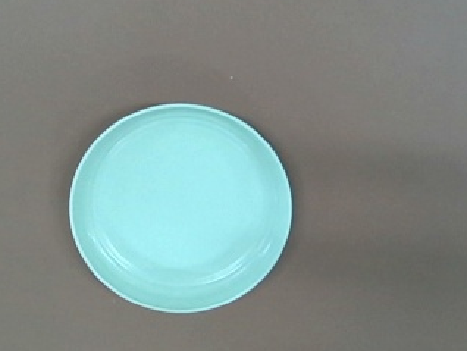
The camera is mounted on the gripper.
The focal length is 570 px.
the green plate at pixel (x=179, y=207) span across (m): 0.20
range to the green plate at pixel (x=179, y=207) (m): 0.53
